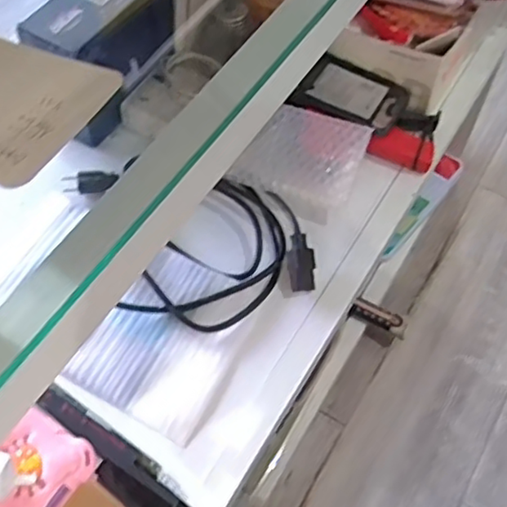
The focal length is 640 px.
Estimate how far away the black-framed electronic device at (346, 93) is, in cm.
66.1
